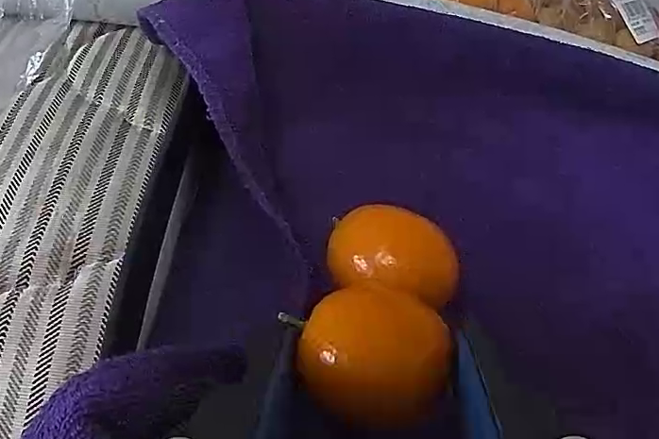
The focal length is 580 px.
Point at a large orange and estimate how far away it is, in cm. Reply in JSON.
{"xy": [380, 244], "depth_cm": 15.0}
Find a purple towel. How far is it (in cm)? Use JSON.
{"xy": [643, 230], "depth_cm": 21.9}
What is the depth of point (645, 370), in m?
0.170
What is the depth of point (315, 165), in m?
0.202
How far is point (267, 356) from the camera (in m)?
0.104
